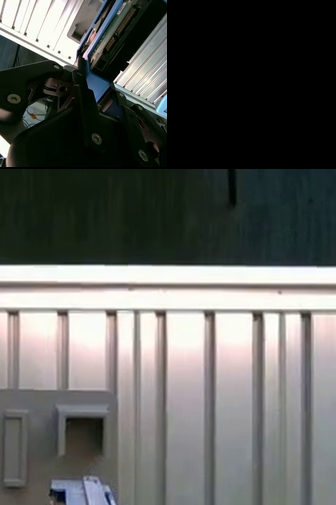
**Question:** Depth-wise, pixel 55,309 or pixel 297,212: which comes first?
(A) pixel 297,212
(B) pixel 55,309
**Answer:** (B) pixel 55,309

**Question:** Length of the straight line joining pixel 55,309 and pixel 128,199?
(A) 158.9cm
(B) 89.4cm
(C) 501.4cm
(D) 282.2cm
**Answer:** (B) 89.4cm

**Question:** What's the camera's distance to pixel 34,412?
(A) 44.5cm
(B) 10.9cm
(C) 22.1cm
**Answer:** (A) 44.5cm

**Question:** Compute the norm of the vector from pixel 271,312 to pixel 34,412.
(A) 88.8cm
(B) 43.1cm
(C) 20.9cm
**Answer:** (C) 20.9cm

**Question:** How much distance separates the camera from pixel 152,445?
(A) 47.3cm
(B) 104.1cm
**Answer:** (A) 47.3cm

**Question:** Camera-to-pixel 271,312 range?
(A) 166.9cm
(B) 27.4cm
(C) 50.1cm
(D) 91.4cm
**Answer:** (C) 50.1cm

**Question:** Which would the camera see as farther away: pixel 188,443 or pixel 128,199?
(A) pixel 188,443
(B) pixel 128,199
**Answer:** (B) pixel 128,199

